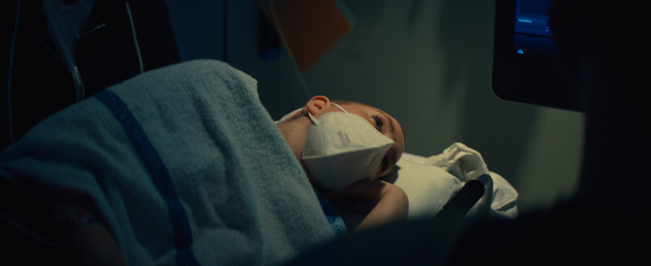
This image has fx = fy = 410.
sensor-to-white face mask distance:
0.70 metres.
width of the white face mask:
0.16 metres.
